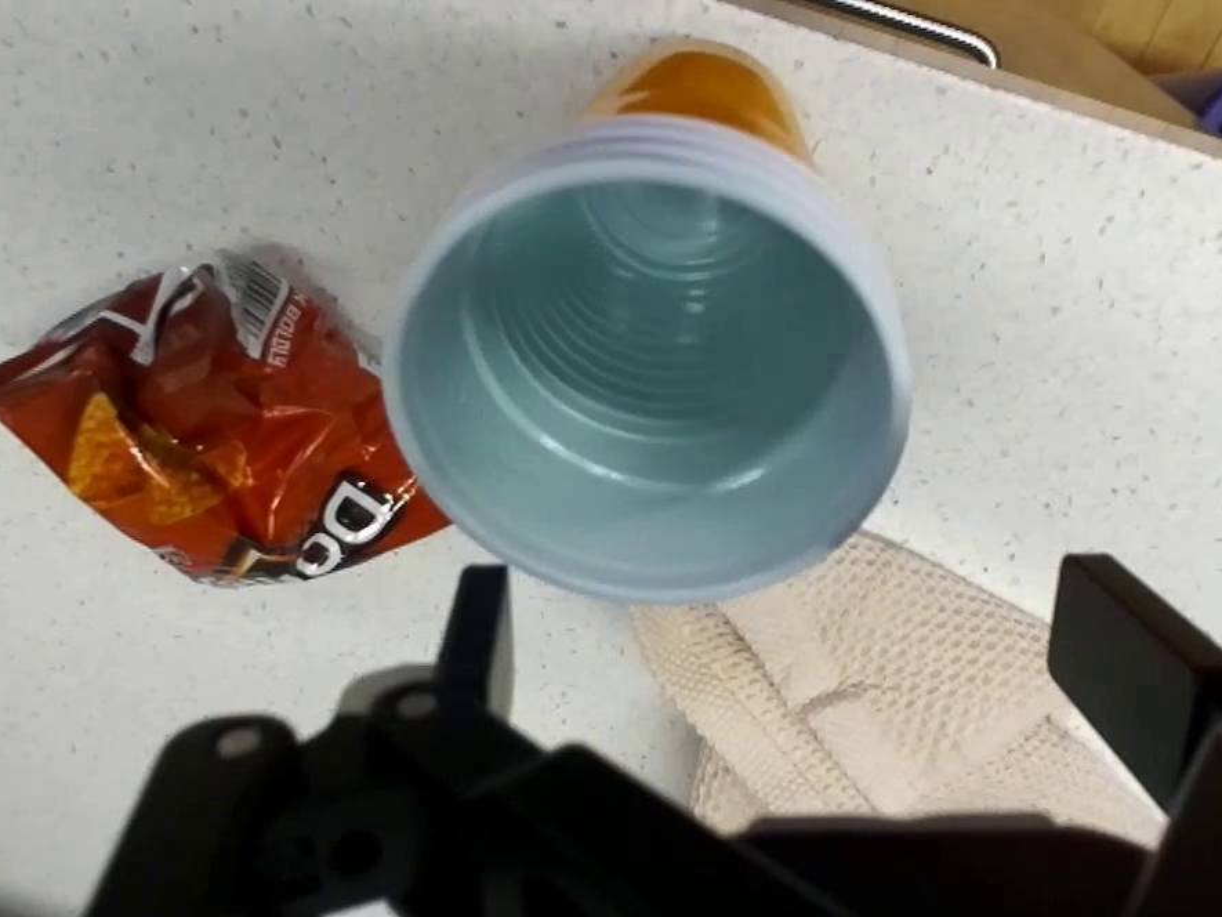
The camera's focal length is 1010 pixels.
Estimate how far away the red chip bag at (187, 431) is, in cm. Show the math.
Physical size ~ 9.6 cm
Edges: (118, 292), (263, 582)
Size in the image = sqrt((263 - 118)**2 + (582 - 292)**2) = 324 px
Depth = focal length * physical size / size in the image = 1010 * 9.6 / 324 = 29.9 cm
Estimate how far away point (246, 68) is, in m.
0.30
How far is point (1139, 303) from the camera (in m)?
0.29
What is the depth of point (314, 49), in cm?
29.5
